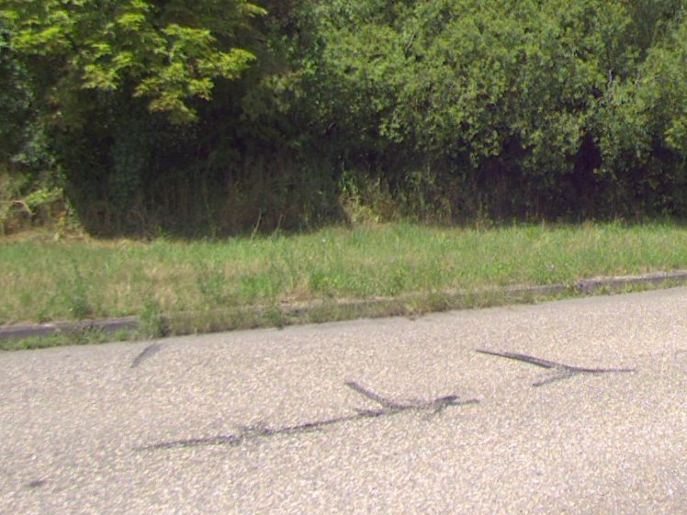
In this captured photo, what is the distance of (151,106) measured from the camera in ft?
37.8

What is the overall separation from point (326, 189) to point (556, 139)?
3817 mm

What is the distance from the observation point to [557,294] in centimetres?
873

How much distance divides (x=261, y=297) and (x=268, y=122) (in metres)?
7.78

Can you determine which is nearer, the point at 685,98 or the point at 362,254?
the point at 362,254

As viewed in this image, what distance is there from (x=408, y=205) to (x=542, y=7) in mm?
4069

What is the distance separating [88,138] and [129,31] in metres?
2.99

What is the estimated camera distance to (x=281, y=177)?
14616 millimetres

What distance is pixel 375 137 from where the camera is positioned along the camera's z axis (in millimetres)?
15870

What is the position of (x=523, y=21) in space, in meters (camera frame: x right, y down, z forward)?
(2.81, -3.52, 13.74)

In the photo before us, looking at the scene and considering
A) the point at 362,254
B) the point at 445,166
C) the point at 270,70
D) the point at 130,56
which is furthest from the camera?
the point at 445,166

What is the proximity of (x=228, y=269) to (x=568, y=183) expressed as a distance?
31.9ft

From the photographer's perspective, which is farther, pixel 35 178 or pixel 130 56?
pixel 35 178

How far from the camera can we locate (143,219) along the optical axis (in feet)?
45.7

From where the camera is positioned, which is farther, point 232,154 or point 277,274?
point 232,154

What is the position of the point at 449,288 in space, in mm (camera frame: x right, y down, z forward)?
(978, 277, 8318)

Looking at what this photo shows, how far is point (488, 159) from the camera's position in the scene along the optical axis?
54.9 feet

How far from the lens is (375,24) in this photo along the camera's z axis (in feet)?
47.0

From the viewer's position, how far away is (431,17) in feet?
46.6

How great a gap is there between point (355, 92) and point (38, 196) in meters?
4.89

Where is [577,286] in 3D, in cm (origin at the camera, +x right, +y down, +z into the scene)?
(231, 29, 886)

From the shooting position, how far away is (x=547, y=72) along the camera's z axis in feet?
43.6

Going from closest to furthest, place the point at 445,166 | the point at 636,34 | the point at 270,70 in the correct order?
1. the point at 270,70
2. the point at 636,34
3. the point at 445,166
